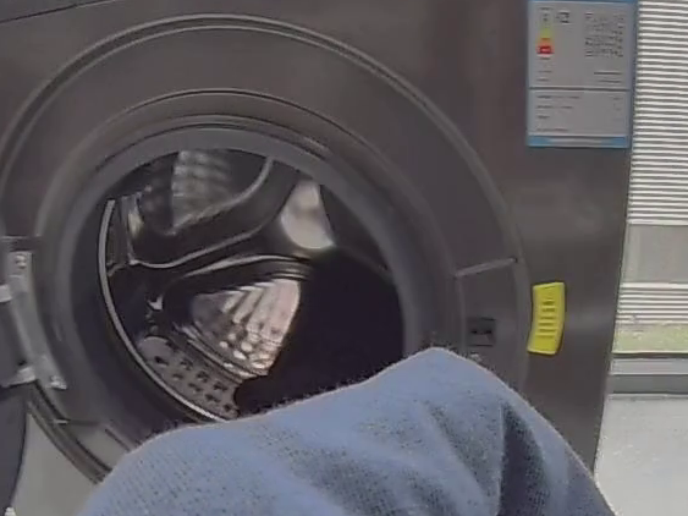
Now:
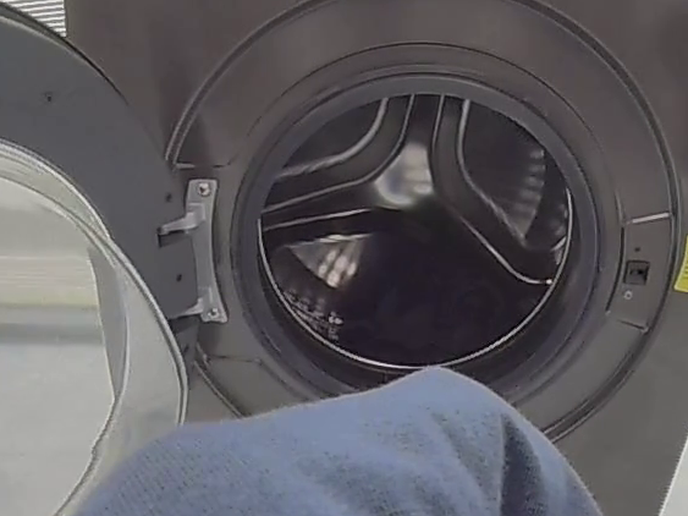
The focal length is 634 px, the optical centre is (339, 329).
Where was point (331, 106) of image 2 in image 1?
[112, 172]
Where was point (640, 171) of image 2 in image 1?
[465, 212]
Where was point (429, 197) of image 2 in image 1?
[334, 238]
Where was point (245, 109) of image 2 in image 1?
[42, 181]
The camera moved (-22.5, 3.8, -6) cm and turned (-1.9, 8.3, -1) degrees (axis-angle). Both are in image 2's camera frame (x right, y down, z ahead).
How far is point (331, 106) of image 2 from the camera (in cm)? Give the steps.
Same point in image 1: (112, 172)
Lens distortion: too large to triangulate
Estimated depth ≈ 48.0 cm
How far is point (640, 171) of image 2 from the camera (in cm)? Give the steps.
Same point in image 1: (465, 212)
Lens distortion: too large to triangulate
Estimated depth ≈ 48.9 cm
